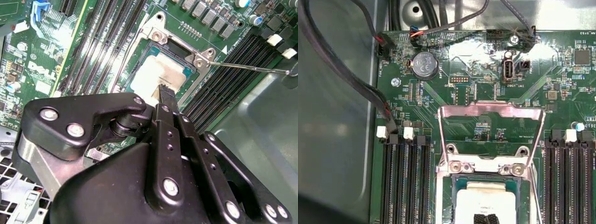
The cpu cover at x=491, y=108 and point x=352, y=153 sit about 0.107 meters from each other.
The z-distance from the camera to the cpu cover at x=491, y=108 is 0.193 meters.
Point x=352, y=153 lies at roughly 0.178 meters from the camera.
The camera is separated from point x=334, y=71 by 0.127 meters.
